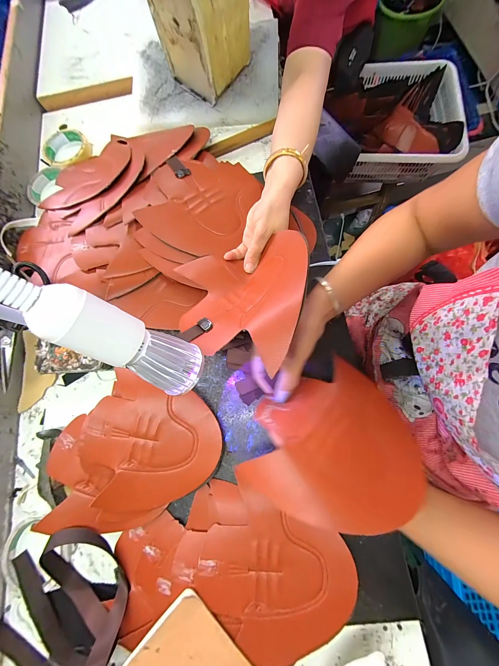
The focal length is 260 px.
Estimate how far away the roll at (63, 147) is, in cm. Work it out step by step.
Endpoints: (42, 148), (91, 148)
Real span ≈ 10.0 cm
Span in the image = 91 - 42 = 49 px
Depth = focal length · real span / span in the image = 260 · 10.0 / 49 = 53.1 cm
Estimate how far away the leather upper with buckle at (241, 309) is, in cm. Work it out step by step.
Endpoints: (274, 235), (274, 376)
Real span ≈ 16.9 cm
Span in the image = 376 - 235 = 141 px
Depth = focal length · real span / span in the image = 260 · 16.9 / 141 = 31.2 cm
